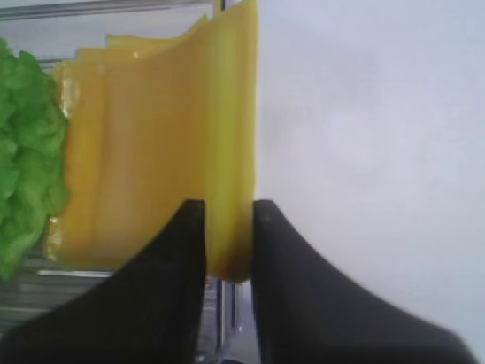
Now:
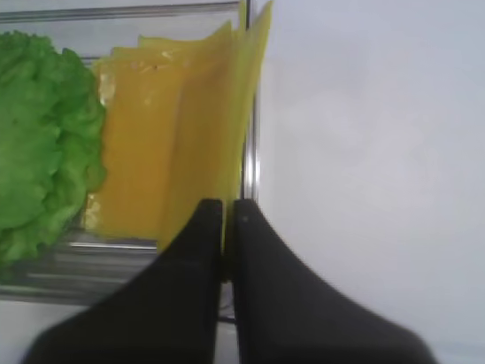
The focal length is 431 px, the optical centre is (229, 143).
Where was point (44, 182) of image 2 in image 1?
[0, 207]
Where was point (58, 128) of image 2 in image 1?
[15, 144]
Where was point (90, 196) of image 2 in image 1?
[52, 220]
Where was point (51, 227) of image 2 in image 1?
[8, 257]
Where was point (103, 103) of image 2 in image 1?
[65, 113]
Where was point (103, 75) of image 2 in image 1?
[66, 81]
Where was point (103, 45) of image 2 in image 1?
[69, 46]
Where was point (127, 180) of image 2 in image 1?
[94, 202]
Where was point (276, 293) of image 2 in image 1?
on the gripper
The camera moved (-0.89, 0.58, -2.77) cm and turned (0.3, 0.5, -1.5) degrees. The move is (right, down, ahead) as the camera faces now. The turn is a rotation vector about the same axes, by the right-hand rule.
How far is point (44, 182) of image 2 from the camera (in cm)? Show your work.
Same point in image 1: (0, 207)
Lens distortion: small
Without the rotation = (0, 207) rotated by (-0.3, -0.5, 1.5) degrees = (-7, 204)
Shift in x = -7 − 44 = -51 px
Pixels from centre = -7 − 229 = -236 px
Depth = (focal length × move right − pixels from centre × move ahead) ÷ shift = (431 × (-0.89) − (-236) × (-2.77)) ÷ (-51) = (-383.59 − 653.72) ÷ (-51) = -1037.31 ÷ (-51) = 20.3 cm
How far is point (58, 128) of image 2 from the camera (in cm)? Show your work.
Same point in image 1: (15, 144)
Lens distortion: small
Without the rotation = (15, 144) rotated by (-0.3, -0.5, 1.5) degrees = (10, 141)
Shift in x = 10 − 58 = -48 px
Pixels from centre = 10 − 229 = -219 px
Depth = (focal length × move right − pixels from centre × move ahead) ÷ shift = (431 × (-0.89) − (-219) × (-2.77)) ÷ (-48) = (-383.59 − 606.63) ÷ (-48) = -990.22 ÷ (-48) = 20.6 cm
